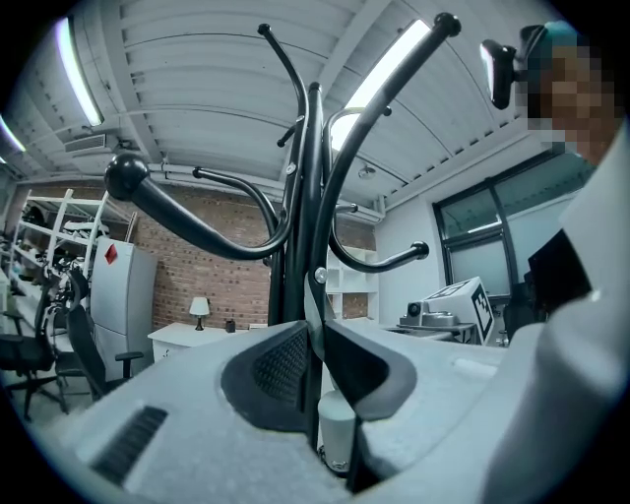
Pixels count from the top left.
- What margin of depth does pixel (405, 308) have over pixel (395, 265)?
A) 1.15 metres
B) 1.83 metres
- B)
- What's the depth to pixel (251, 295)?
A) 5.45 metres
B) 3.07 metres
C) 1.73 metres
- C)
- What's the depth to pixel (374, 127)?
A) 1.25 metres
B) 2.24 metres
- A)
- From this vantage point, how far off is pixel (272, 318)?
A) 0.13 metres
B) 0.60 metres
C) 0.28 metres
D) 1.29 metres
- A)
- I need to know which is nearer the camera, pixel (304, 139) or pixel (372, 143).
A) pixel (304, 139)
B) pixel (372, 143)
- A)
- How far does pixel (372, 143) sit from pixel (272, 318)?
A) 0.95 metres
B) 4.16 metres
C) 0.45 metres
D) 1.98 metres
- D)
